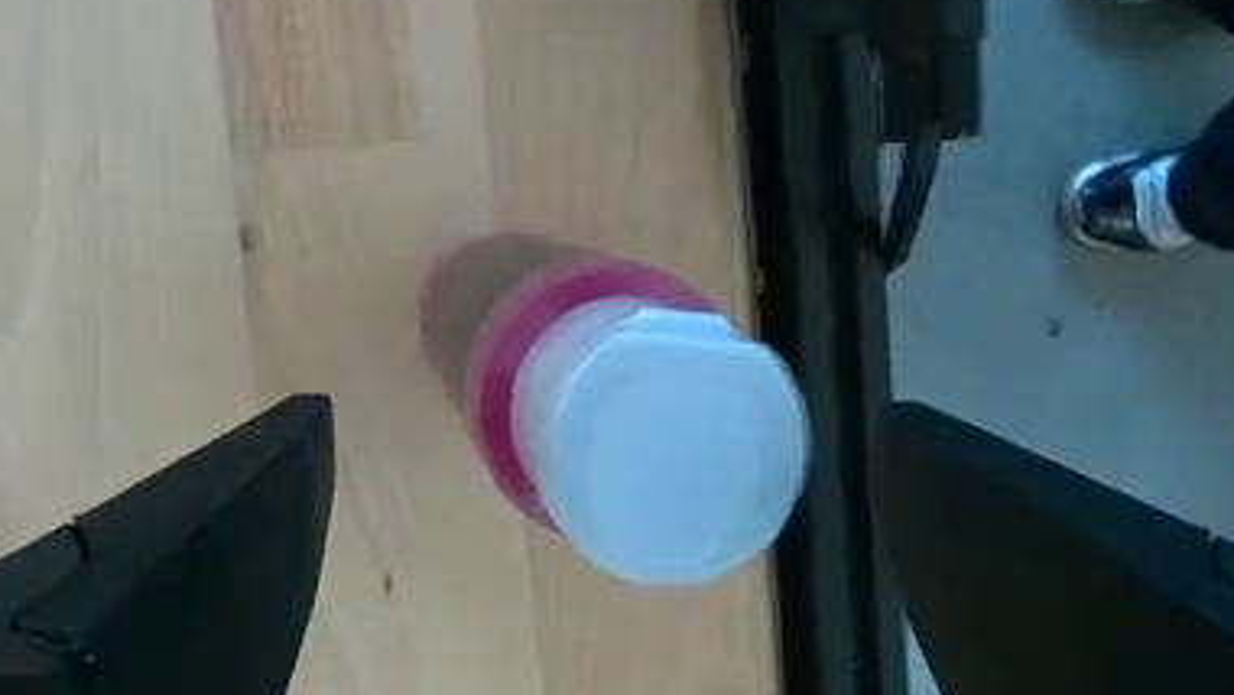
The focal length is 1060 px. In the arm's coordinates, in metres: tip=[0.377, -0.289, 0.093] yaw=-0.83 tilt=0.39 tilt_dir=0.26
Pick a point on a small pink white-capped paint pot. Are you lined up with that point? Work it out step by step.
Small pink white-capped paint pot: at (625, 420)
Going straight down, the gripper lands at: (600, 444)
Gap right in the picture ≈ 0.001 m
Gap up in the picture ≈ 0.004 m
Picture right, in the arm's axes = (cos(yaw), sin(yaw)) = (cos(-0.83), sin(-0.83)) = (0.675, -0.738)
Picture up, in the arm's axes = (-sin(yaw), cos(yaw)) = (0.738, 0.675)
Move = gap right * picture right + gap up * picture up = 0.001 * (0.675, -0.738) + 0.004 * (0.738, 0.675) = (0.004, 0.002) m
New position = tip + move = (0.377, -0.289) + (0.004, 0.002) = (0.381, -0.287) m
Length of the move = sqrt(0.004^2 + 0.002^2) = 0.004 m
Lined up (within 0.02 m)? 0.004 < 0.02, so yes
